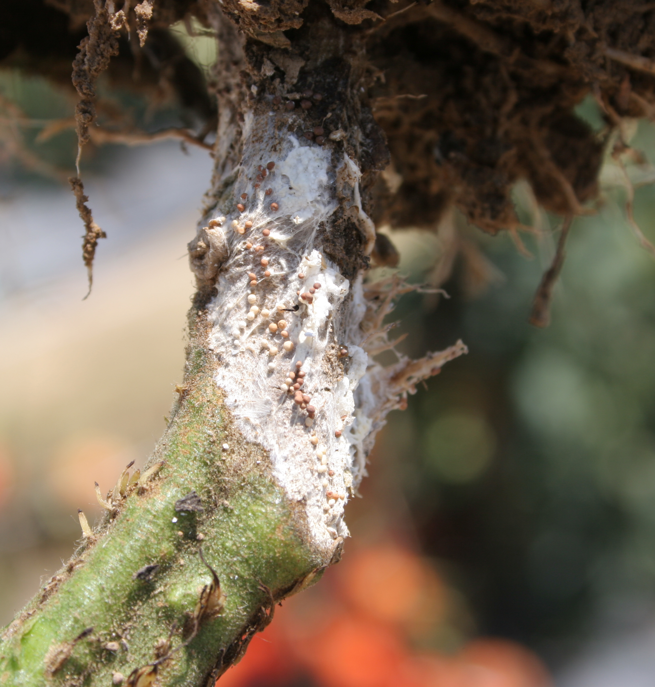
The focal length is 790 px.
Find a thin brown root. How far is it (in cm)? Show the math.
Position in the image: (145, 137)
Opposite edges: (89, 133), (212, 146)
Apparent span = √((212 − 89)² + (146 − 133)²) = 124 px
True span ≈ 2.3 cm
Depth = focal length × true span / apparent span = 790 × 2.3 / 124 = 14.7 cm
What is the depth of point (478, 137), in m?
0.140
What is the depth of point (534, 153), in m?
0.148
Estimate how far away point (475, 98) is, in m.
0.139
